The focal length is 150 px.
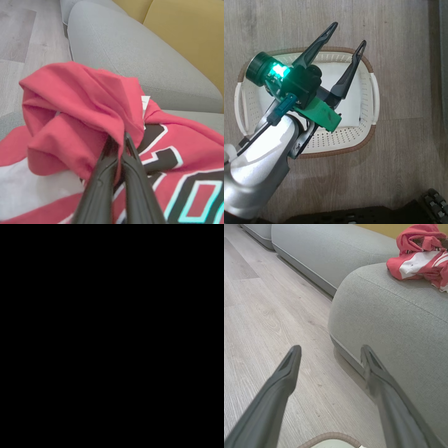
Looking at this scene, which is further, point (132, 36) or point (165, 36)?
point (165, 36)

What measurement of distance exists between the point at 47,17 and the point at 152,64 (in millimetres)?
1710

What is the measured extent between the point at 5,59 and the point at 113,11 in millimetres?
816

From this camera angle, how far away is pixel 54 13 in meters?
1.940

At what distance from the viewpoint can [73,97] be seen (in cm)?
11.1

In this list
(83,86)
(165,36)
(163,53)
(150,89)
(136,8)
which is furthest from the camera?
(136,8)

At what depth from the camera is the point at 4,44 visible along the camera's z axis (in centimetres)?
104.4

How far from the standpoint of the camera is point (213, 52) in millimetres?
757

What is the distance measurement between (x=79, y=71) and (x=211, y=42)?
0.915 meters

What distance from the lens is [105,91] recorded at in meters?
0.109

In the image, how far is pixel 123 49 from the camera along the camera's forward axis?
1.976ft

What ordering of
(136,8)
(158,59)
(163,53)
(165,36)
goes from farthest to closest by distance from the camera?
(136,8) > (165,36) > (163,53) > (158,59)

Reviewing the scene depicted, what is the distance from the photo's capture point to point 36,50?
3.677ft

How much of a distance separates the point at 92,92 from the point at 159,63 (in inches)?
22.33

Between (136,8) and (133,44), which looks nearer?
(133,44)

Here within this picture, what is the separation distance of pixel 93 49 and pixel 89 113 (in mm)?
604

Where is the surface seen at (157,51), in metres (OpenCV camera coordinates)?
(0.213, -0.283, 0.723)

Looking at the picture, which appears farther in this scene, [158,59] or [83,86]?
[158,59]

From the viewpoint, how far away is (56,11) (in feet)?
6.664

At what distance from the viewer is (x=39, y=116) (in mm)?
120

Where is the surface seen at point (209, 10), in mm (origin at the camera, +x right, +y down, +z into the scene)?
(530, -553, 805)

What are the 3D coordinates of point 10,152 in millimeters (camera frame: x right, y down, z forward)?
(-82, 33, 128)

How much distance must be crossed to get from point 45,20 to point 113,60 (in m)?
1.534
